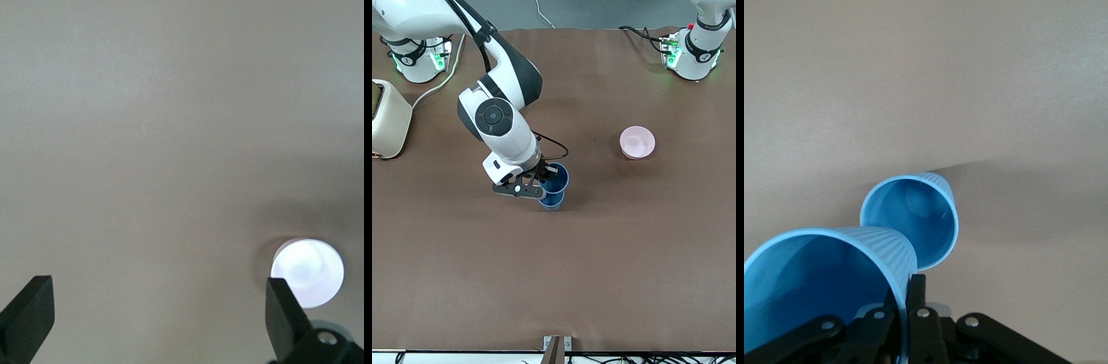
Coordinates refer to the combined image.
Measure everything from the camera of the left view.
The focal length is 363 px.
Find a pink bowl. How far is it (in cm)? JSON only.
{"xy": [307, 273], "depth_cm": 60.8}
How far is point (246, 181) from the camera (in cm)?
61.2
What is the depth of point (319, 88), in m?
0.586
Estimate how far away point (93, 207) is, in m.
0.634
